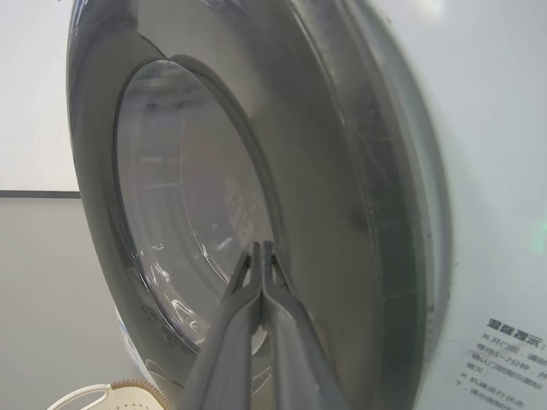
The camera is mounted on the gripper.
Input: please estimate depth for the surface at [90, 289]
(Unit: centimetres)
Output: 75.8
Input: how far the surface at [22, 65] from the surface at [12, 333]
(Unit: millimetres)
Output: 1129
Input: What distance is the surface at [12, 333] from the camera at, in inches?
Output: 23.5
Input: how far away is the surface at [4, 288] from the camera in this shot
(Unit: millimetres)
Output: 725
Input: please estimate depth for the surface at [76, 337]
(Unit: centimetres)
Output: 61.3
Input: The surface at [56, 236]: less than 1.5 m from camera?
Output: Yes
